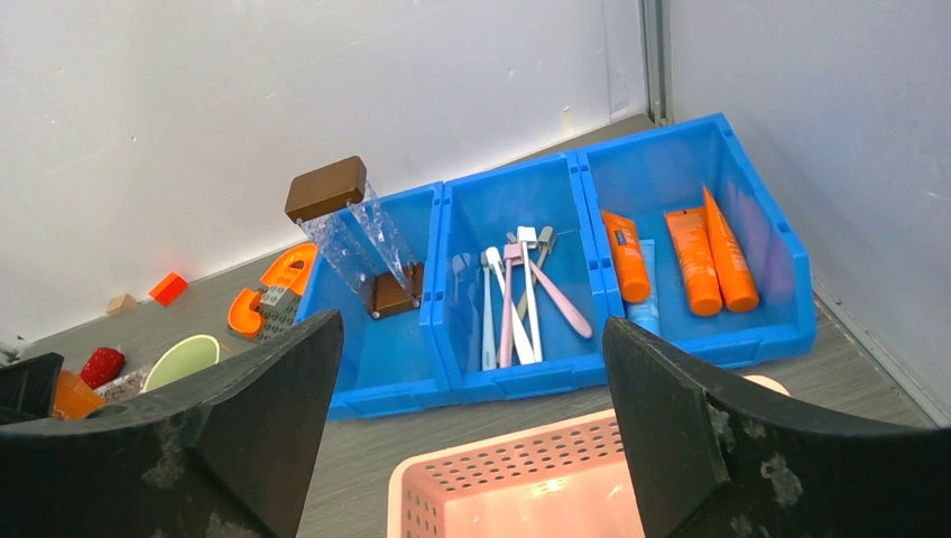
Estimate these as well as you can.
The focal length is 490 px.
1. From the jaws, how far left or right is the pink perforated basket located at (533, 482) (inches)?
2.0 in right
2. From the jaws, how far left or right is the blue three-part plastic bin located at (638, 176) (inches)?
7.1 in right
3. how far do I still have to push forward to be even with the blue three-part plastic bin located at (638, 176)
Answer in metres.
0.343 m
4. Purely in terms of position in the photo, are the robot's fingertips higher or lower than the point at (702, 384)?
higher
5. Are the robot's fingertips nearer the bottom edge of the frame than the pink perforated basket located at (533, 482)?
no
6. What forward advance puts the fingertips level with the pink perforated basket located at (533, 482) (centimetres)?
4.3 cm
